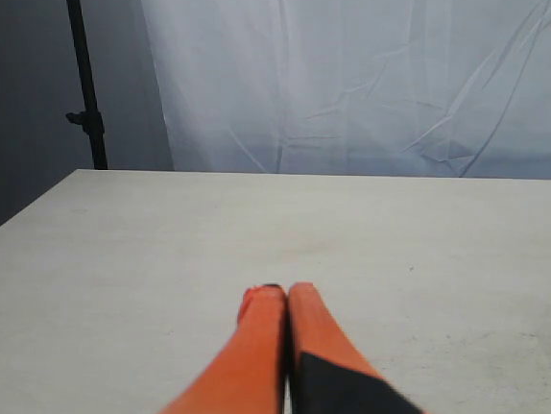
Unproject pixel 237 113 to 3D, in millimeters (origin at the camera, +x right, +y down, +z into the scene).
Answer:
(-60, -148, 750)

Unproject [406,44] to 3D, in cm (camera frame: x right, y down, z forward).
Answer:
(18.5, -22.9, 66.4)

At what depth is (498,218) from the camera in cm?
56.5

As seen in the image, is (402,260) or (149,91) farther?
(149,91)

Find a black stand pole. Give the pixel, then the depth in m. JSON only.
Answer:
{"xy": [85, 82], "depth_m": 0.723}

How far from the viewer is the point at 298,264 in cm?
48.8

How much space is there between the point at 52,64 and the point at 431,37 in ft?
2.224

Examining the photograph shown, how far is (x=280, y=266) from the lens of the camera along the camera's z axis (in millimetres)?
486

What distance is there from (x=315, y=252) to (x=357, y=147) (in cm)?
29.2

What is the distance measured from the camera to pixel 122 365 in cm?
37.7

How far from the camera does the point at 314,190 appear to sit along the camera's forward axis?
0.643 meters

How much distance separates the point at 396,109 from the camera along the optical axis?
2.330ft

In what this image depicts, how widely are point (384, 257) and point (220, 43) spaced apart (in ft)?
1.346

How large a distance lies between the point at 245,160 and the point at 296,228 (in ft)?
0.869

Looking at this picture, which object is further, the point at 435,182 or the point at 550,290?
the point at 435,182

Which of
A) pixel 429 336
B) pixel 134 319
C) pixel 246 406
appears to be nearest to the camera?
pixel 246 406

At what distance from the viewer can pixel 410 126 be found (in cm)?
71.9

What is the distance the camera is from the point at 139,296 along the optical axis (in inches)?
17.75
